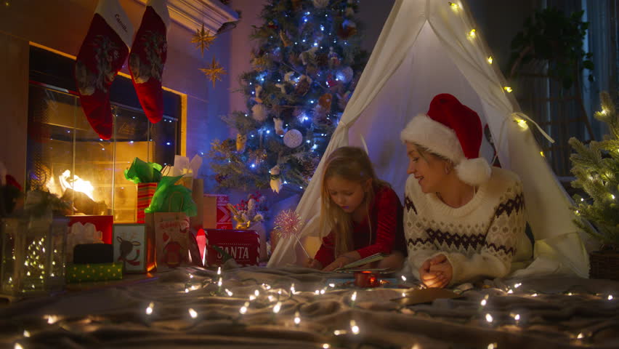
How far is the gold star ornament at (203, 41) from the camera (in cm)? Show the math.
Endpoints: (210, 32), (196, 47)
Real size: about 16.1 cm
Apparent size = sqrt((210 - 196)^2 + (47 - 32)^2) = 21 px
Focal length: about 490 px
Depth = focal length * real size / apparent size = 490 * 16.1 / 21 = 375.7 cm
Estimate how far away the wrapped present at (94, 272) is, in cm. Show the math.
Endpoints: (66, 273), (123, 271)
Real size: about 23.7 cm
Apparent size = sqrt((123 - 66)^2 + (273 - 271)^2) = 57 px
Depth = focal length * real size / apparent size = 490 * 23.7 / 57 = 203.7 cm
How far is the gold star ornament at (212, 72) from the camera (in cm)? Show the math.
Endpoints: (200, 68), (214, 85)
Real size: about 18.0 cm
Apparent size = sqrt((214 - 200)^2 + (85 - 68)^2) = 22 px
Depth = focal length * real size / apparent size = 490 * 18.0 / 22 = 400.9 cm
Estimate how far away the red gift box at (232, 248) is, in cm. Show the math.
Endpoints: (205, 248), (259, 248)
Real size: about 29.4 cm
Apparent size = 259 - 205 = 54 px
Depth = focal length * real size / apparent size = 490 * 29.4 / 54 = 266.8 cm
